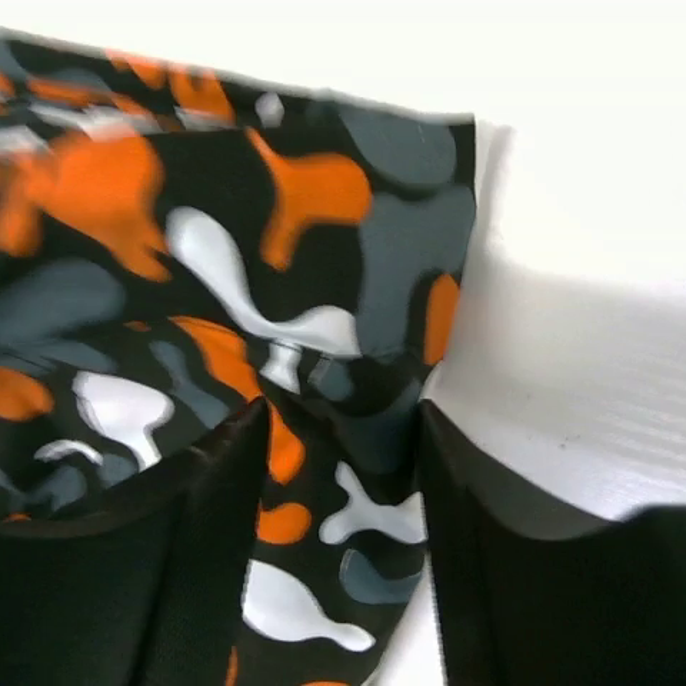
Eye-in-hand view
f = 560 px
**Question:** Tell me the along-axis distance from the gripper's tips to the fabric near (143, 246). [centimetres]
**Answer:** The forward offset of the fabric near (143, 246) from the gripper's fingertips along the tool axis is 3.4 centimeters.

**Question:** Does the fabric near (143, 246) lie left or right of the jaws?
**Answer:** With respect to the fingers, the fabric near (143, 246) is located on the left.

